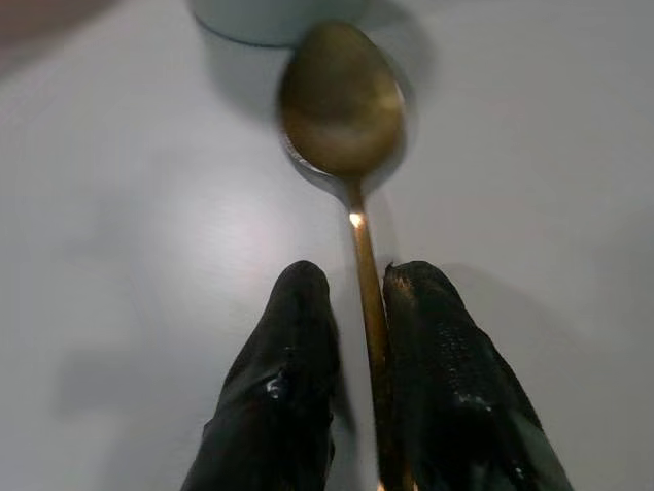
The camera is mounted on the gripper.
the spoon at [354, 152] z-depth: 0.121 metres
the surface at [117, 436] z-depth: 0.098 metres
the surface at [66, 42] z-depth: 0.149 metres
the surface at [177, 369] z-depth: 0.104 metres
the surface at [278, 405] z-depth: 0.062 metres
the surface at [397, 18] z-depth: 0.153 metres
